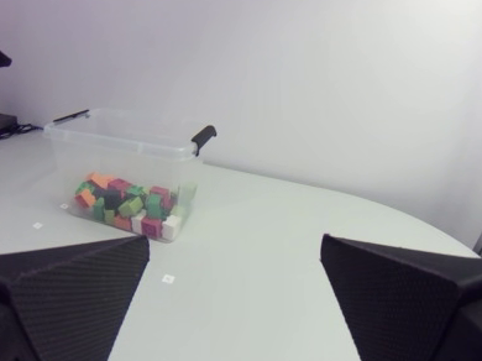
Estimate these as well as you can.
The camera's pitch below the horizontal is 24°.
